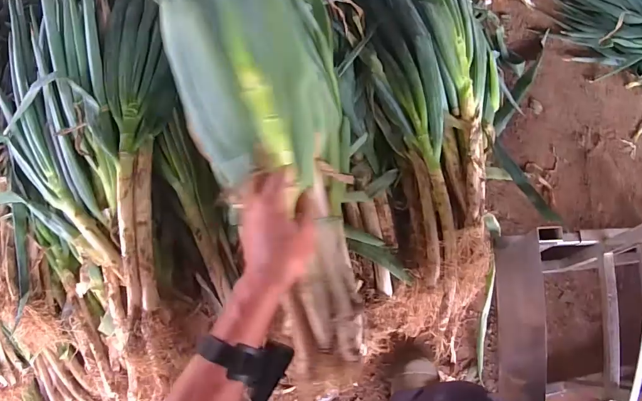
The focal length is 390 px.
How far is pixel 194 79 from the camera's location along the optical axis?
506 millimetres

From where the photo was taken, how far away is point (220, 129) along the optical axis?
19.44 inches

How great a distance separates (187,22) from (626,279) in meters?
1.135

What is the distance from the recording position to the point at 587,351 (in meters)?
0.718

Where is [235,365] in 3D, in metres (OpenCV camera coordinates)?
(-0.080, 0.153, 0.330)

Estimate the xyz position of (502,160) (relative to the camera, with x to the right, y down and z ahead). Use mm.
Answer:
(417, -95, 820)

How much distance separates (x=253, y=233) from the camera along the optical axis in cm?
39.2

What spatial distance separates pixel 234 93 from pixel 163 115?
0.739 feet

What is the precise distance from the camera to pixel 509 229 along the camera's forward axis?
802 mm

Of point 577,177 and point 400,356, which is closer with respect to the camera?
point 400,356

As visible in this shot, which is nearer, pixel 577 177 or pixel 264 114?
pixel 264 114

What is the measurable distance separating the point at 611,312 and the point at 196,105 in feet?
2.620

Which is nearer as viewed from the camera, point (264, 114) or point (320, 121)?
point (264, 114)

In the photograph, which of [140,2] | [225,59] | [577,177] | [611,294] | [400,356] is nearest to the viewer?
[225,59]

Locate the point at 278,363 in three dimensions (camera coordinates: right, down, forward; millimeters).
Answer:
(-44, 171, 379)

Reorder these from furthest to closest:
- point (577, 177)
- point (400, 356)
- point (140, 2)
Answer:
point (577, 177) > point (400, 356) > point (140, 2)

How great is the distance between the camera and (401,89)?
0.741 metres

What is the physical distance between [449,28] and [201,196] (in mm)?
599

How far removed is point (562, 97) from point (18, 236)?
1.365 metres

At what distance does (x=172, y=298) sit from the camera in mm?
611

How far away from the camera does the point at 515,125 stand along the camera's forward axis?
877 mm

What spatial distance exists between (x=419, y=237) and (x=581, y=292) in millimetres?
464

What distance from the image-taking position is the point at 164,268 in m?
0.623
